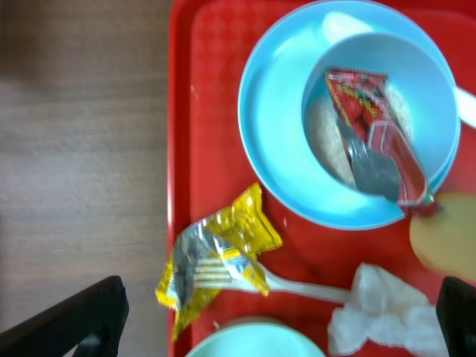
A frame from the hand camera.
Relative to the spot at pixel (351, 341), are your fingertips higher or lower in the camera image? Higher
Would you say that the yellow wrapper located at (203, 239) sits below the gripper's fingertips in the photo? No
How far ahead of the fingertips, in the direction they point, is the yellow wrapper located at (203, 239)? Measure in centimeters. Around 11.6 centimeters
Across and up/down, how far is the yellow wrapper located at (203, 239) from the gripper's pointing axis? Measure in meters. Left by 0.057 meters, down by 0.067 meters
